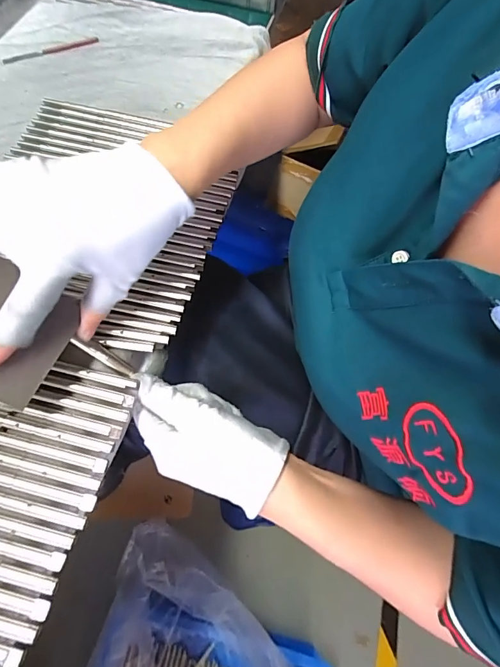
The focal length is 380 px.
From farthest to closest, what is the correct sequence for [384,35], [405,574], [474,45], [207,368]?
[207,368]
[405,574]
[384,35]
[474,45]

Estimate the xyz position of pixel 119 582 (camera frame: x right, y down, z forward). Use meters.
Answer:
(-0.230, 0.423, 0.759)

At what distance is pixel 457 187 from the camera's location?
161 mm

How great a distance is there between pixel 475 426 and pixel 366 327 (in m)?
0.074

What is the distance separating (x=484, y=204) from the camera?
17.1 centimetres

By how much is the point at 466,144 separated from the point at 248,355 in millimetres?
253

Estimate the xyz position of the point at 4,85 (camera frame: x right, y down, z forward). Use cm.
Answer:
(-26.6, -26.9, 36.7)

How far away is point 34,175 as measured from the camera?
21.4 centimetres

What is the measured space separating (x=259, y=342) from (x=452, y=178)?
24.2cm

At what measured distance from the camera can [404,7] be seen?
20.3cm

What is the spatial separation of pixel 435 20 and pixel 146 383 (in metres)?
0.282

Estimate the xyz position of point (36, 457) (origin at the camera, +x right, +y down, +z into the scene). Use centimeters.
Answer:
(-13.3, 7.3, 25.4)

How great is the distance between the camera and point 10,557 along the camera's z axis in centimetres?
23.7

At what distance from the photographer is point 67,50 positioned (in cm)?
38.9

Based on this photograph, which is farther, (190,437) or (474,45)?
(190,437)

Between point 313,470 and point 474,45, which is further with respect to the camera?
point 313,470

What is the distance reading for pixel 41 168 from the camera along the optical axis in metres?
0.216

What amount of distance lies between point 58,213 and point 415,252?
0.662ft

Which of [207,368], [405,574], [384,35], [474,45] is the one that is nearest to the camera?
[474,45]

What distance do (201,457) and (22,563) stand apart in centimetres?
11.0

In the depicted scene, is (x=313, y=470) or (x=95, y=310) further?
(x=313, y=470)

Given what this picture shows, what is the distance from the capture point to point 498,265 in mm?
172

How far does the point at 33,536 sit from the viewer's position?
9.46 inches
